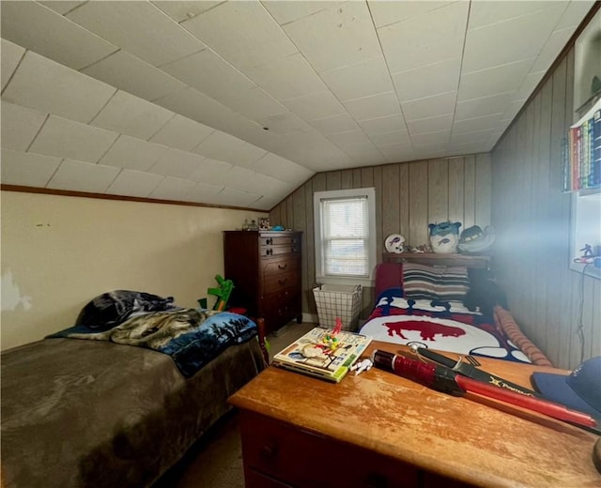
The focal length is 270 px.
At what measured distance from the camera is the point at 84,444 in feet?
3.40

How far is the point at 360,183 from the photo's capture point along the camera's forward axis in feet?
11.9

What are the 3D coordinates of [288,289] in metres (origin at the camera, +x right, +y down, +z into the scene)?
(-0.16, 0.62, 3.65)

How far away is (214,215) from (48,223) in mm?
1563

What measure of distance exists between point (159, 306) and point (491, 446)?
228cm

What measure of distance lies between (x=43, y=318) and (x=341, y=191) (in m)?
3.23

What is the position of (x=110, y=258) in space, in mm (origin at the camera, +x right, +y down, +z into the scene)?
(-1569, 120, 2205)

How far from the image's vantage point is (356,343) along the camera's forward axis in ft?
3.56

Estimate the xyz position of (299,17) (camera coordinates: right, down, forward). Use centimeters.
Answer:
(-1, -91, 108)

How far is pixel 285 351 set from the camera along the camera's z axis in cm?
103

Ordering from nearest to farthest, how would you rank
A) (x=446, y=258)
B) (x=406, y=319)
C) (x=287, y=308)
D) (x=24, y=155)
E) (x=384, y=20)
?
(x=384, y=20) < (x=24, y=155) < (x=406, y=319) < (x=446, y=258) < (x=287, y=308)

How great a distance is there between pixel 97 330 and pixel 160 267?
0.84 meters

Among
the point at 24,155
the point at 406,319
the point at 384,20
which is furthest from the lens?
the point at 406,319

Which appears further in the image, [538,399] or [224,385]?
[224,385]

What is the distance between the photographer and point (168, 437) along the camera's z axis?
1.36 m

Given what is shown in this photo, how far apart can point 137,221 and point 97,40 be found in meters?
1.55

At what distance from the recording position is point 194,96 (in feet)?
5.41

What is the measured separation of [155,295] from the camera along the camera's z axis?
8.13 feet

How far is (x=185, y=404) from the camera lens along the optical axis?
1.48 metres

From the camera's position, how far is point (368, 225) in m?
3.59

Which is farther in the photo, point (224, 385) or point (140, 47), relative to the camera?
point (224, 385)

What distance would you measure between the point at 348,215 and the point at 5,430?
11.3 ft

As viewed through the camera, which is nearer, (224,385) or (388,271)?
(224,385)
